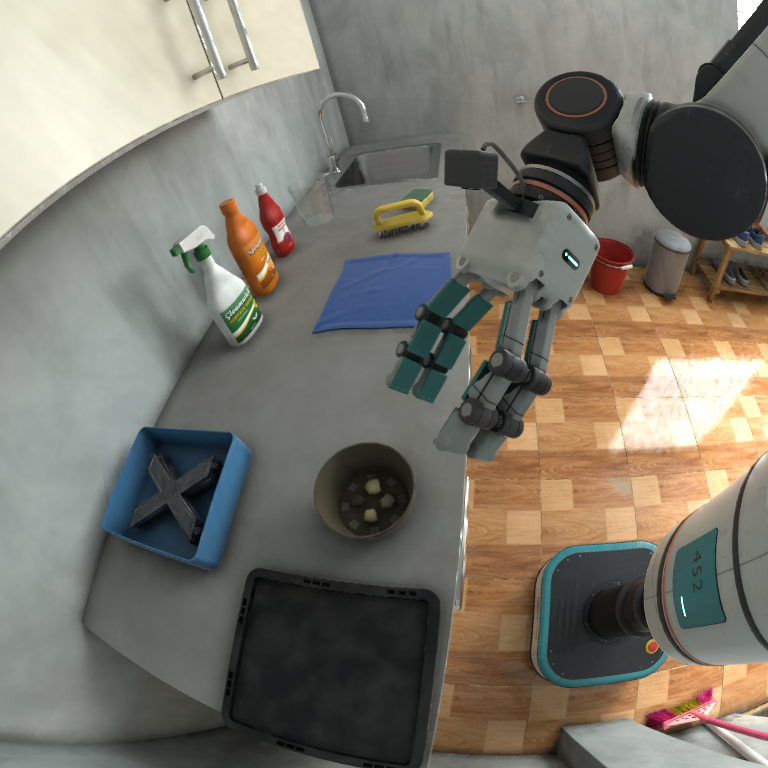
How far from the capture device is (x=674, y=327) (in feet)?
5.311

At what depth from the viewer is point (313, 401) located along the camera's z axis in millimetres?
609

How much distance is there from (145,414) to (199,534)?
328mm

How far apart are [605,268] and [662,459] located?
110.4 centimetres

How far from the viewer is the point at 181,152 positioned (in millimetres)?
657

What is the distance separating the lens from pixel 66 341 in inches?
17.77

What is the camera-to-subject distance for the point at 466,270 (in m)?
0.256

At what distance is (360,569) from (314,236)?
0.912 m

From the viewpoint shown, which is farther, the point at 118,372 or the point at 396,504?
the point at 118,372

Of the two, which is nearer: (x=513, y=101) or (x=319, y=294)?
(x=319, y=294)

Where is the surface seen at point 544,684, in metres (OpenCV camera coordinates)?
(0.537, 1.005, 0.842)

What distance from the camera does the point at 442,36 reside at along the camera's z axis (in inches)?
46.73

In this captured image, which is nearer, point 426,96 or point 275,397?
point 275,397

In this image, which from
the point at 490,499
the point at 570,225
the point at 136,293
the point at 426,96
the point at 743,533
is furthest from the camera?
the point at 426,96

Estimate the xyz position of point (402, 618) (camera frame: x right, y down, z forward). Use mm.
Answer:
(21, 272, 363)

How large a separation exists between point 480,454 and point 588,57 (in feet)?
6.916

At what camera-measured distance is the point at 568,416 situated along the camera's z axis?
4.809ft

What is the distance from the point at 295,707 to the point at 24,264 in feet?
2.418

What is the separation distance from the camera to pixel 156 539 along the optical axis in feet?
1.601

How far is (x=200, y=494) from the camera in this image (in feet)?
1.726

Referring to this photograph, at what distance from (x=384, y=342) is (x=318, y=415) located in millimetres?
183

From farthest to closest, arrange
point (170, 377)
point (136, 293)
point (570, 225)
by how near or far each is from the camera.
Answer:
1. point (170, 377)
2. point (136, 293)
3. point (570, 225)

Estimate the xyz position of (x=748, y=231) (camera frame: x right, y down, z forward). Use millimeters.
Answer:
(2279, -953, 1308)
